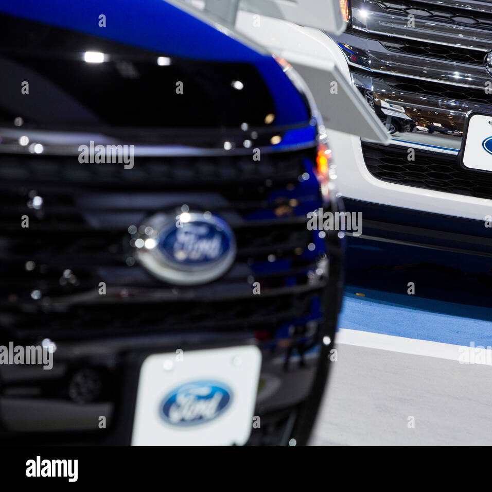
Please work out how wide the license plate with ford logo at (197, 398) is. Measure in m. 0.29
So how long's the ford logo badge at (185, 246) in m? 0.22
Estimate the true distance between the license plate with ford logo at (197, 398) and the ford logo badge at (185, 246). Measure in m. 0.36
